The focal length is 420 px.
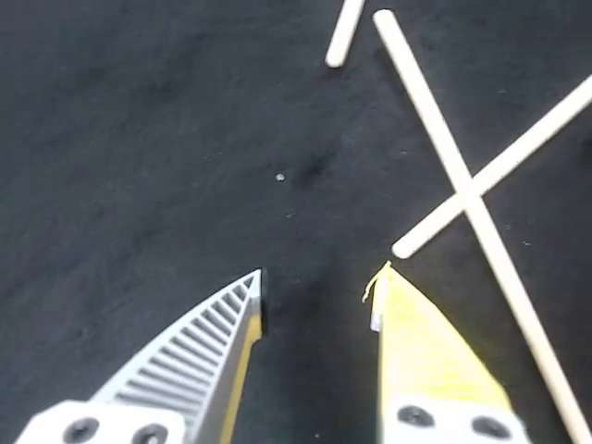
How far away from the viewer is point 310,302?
148 millimetres

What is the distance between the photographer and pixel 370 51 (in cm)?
16.9

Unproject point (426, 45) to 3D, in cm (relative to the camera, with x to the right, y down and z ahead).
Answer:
(5.6, -6.8, 16.8)

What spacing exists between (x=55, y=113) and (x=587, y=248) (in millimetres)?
207

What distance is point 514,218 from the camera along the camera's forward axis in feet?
0.492

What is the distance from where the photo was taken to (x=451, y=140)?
157 millimetres

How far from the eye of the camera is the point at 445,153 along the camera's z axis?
0.512 feet

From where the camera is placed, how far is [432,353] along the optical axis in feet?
0.313

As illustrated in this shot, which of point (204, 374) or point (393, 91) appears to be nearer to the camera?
point (204, 374)

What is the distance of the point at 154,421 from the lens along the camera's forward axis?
72 millimetres

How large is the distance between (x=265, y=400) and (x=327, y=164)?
86 mm

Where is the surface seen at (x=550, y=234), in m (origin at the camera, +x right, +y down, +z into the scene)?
(0.093, 0.006, 0.148)

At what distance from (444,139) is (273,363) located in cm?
10.2

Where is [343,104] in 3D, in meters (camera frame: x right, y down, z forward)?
(0.022, -0.044, 0.164)

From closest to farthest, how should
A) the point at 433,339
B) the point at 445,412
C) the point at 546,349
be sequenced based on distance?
the point at 445,412
the point at 433,339
the point at 546,349

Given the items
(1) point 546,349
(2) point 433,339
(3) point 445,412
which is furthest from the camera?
(1) point 546,349

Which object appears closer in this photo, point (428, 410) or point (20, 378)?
point (428, 410)

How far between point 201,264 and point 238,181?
0.111 feet

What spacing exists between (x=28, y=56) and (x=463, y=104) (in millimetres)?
180

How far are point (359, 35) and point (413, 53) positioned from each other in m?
0.023

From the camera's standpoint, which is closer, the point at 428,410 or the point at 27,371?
the point at 428,410

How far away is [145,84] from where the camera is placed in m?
0.172

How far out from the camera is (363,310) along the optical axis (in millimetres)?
146
